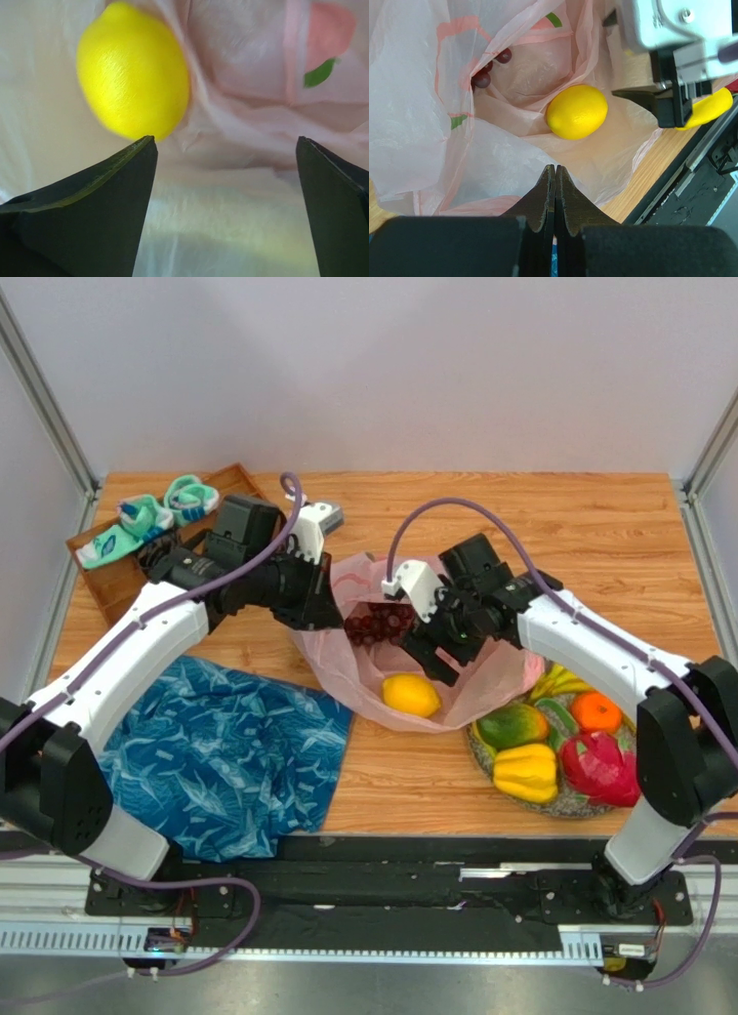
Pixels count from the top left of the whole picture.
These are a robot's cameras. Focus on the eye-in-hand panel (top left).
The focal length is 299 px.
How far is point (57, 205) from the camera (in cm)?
6.7
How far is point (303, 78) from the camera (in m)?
0.225
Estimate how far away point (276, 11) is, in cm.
20.8
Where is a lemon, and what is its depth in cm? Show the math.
Location: (133, 79)
Edges: (87, 27), (180, 120)
Span in pixels = √((180 − 87)² + (120 − 27)²) = 132 px
True span ≈ 7.4 cm
Distance from the camera = focal length × true span ÷ span in pixels = 299 × 7.4 ÷ 132 = 16.8 cm
